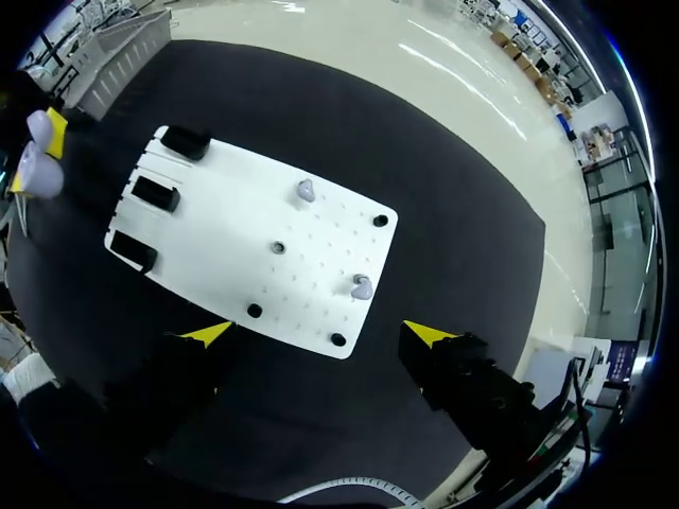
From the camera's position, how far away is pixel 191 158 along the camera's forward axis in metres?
0.179

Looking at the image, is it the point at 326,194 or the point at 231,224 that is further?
the point at 326,194

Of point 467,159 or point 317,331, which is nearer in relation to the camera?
point 317,331

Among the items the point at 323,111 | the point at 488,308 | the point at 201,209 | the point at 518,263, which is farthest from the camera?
the point at 518,263

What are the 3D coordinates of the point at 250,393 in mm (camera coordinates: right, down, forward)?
(-77, 149, 184)

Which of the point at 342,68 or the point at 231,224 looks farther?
the point at 342,68

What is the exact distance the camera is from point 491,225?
270 millimetres

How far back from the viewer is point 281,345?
0.645 feet

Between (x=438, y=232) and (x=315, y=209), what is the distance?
0.149 m

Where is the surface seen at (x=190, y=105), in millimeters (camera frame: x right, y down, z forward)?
(-170, -178, 200)

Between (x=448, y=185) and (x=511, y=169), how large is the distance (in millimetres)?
225

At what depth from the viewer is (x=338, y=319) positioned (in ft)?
0.668

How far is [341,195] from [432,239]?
4.67 inches

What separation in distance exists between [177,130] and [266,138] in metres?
0.098

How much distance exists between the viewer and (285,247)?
192mm

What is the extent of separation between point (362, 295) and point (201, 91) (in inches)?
12.16

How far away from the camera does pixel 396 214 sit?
227 mm

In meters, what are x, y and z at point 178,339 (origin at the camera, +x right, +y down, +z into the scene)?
(-0.059, 0.037, 0.070)

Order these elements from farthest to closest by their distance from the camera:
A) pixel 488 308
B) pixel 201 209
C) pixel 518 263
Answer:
pixel 518 263 → pixel 488 308 → pixel 201 209

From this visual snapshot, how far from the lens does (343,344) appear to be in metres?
0.192

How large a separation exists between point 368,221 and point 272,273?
0.105 metres

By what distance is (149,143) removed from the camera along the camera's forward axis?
0.179m

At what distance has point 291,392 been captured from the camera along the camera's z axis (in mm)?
192
